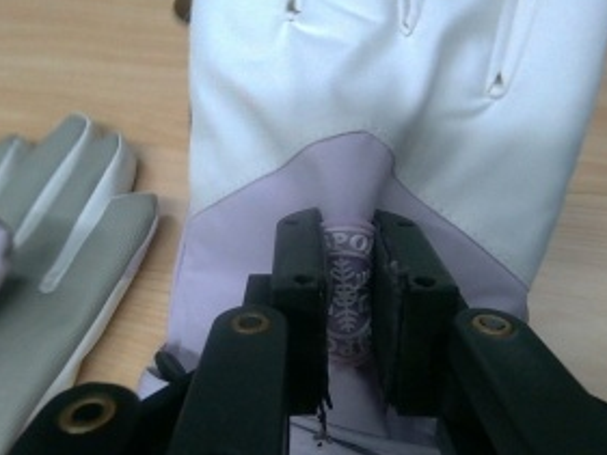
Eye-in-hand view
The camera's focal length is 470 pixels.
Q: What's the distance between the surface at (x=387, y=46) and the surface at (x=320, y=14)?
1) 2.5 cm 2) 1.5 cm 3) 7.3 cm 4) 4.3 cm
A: 2
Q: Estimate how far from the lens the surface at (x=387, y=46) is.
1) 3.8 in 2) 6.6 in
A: 1
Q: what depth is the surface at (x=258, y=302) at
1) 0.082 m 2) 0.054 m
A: 1
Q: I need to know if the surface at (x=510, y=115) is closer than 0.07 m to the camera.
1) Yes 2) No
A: 2
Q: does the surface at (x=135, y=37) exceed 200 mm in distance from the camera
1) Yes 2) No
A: 1
